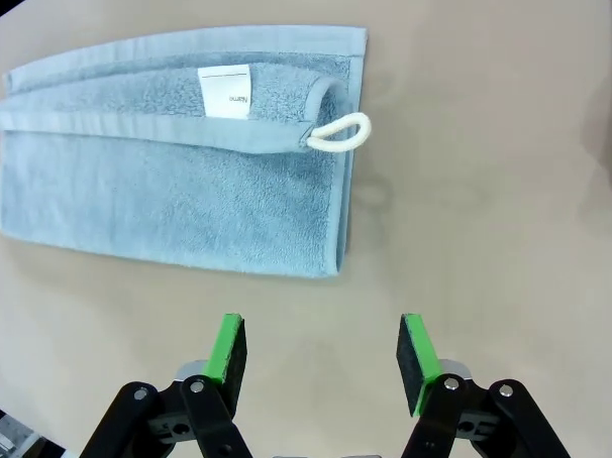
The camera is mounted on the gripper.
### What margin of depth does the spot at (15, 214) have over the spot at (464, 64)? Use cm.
approx. 8.9 centimeters

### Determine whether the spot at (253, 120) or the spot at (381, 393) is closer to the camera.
the spot at (253, 120)

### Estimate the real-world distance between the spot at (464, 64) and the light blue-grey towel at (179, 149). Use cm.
approx. 18.8 centimeters

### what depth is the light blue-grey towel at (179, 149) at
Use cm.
approx. 23.1 centimeters

